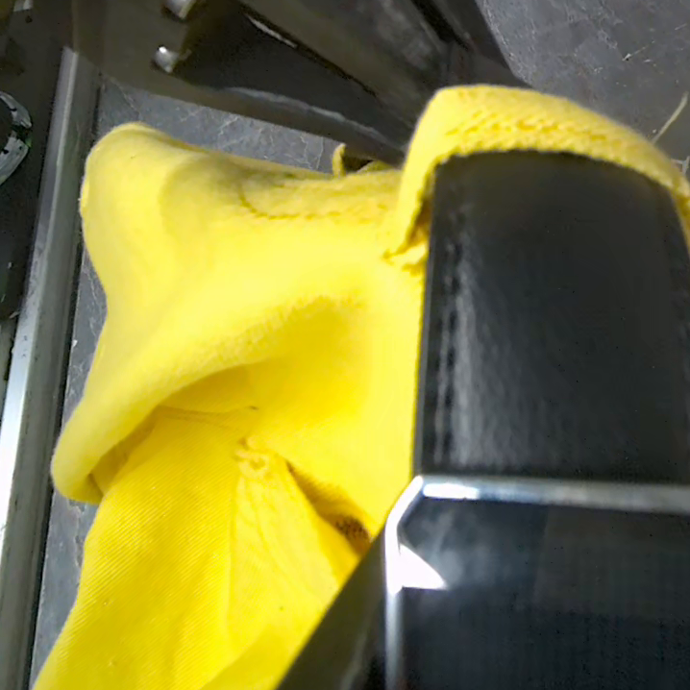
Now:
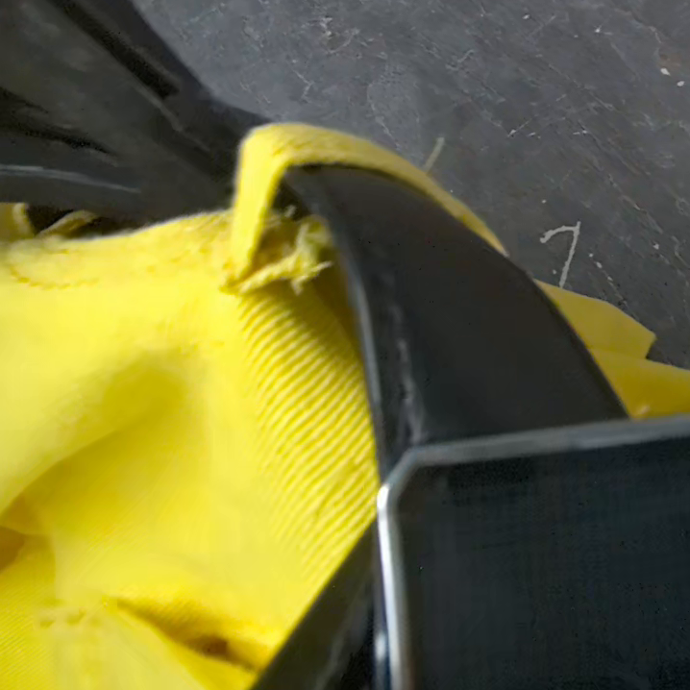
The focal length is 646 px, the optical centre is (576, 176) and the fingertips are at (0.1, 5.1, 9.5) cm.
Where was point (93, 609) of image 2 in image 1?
[270, 462]
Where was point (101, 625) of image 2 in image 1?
[274, 477]
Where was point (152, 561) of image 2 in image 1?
[310, 448]
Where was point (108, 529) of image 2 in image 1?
[282, 410]
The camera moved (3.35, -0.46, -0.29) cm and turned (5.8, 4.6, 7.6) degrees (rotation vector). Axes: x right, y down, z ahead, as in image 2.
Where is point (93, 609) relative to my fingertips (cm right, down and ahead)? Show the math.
In image 1: (270, 462)
Lens distortion: small
With the camera's turn undone = (270, 462) rotated by (-5.8, -4.6, -7.6) degrees = (234, 605)
Disparity in x = 234 − 93 = 141 px
Pixels from centre = 234 − 576 = -342 px
Depth = (focal length × move right − pixels from centre × move ahead) ÷ disparity = (646 × 3.35 − (-342) × (-0.29)) ÷ 141 = (2164.1 − 99.18) ÷ 141 = 2064.92 ÷ 141 = 14.6 cm
Right of the camera ≈ -10.9 cm
Down from the camera ≈ 9.1 cm
From the fingertips = (right, down, depth) − fingertips = (-10.9, 9.1, 14.6) − (0.1, 5.1, 9.5) = (-11.0, 4.0, 5.1) cm
Would the fingertips close on that exact spot? no
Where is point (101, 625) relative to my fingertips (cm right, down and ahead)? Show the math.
In image 1: (274, 477)
Lens distortion: small
With the camera's turn undone = (274, 477) rotated by (-5.8, -4.6, -7.6) degrees = (240, 621)
Disparity in x = 240 − 101 = 139 px
Pixels from centre = 240 − 576 = -336 px
Depth = (focal length × move right − pixels from centre × move ahead) ÷ disparity = (646 × 3.35 − (-336) × (-0.29)) ÷ 139 = (2164.1 − 97.44) ÷ 139 = 2066.66 ÷ 139 = 14.9 cm
Right of the camera ≈ -11.0 cm
Down from the camera ≈ 9.7 cm
From the fingertips = (right, down, depth) − fingertips = (-11.0, 9.7, 14.9) − (0.1, 5.1, 9.5) = (-11.1, 4.6, 5.4) cm
Would the fingertips close on that exact spot? no
